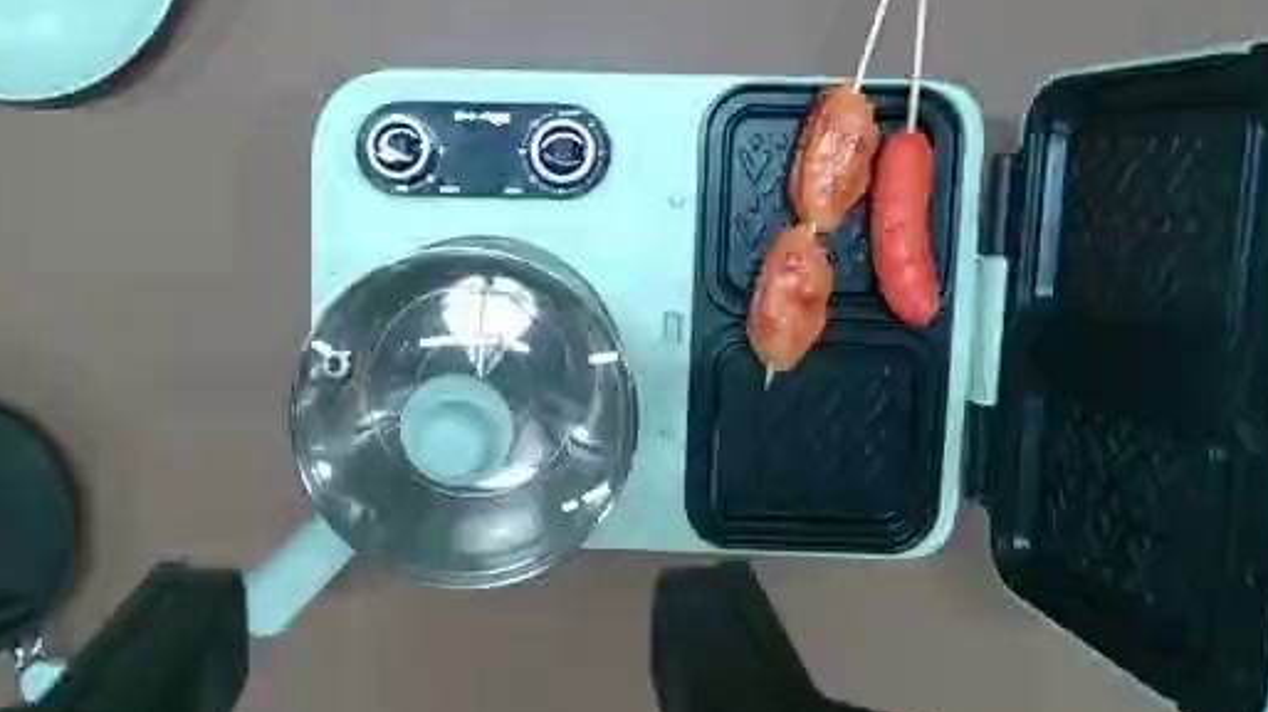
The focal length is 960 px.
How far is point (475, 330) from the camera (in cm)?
41.4
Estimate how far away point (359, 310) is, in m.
0.423
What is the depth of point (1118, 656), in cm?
40.1
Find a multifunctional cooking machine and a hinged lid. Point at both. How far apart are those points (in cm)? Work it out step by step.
Multifunctional cooking machine: pixel (671, 297), depth ≈ 51.0 cm
Hinged lid: pixel (1150, 372), depth ≈ 39.2 cm
Offset in the image plane ≈ 18.2 cm
Depth offset = 51.0 - 39.2 = 11.8 cm
Total distance = √(offset in the image plane² + depth offset²) = √(18.2² + 11.8²) = 21.7 cm
